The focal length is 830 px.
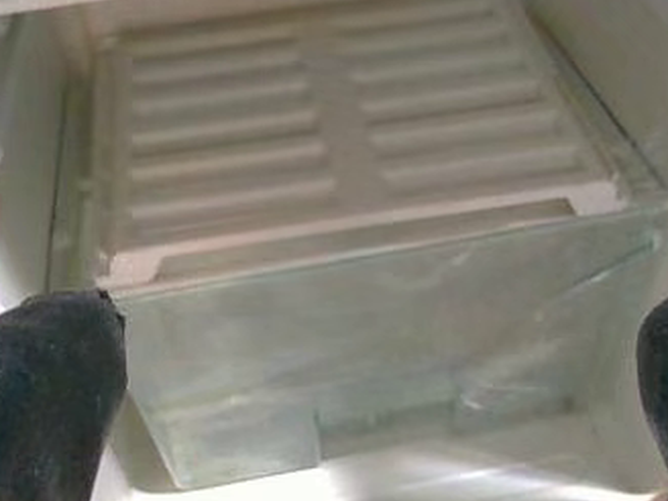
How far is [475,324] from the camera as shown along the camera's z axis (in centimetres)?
57.8

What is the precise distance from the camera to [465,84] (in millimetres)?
575

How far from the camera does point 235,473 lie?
643 millimetres

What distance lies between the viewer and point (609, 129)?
21.30 inches

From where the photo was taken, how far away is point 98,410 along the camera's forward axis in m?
0.091

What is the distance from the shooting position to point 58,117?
55.7 centimetres

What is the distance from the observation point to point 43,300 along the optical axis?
9.0 cm

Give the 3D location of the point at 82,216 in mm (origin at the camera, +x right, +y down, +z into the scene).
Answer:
(-153, -20, 505)

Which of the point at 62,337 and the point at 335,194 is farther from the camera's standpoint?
the point at 335,194

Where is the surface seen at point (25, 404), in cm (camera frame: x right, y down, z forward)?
(-2.7, 1.3, 7.1)

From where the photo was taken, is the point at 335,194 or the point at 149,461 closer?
the point at 335,194

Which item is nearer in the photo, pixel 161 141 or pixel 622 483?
pixel 161 141

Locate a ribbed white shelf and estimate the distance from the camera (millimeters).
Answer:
(339, 108), 561 millimeters

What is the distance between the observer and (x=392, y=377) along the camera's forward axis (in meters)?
0.601

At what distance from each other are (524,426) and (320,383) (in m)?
0.195

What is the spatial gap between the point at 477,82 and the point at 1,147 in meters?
0.312

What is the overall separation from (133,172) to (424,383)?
26.1 centimetres

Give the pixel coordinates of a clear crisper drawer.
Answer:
[379,330]

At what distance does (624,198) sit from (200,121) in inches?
10.90
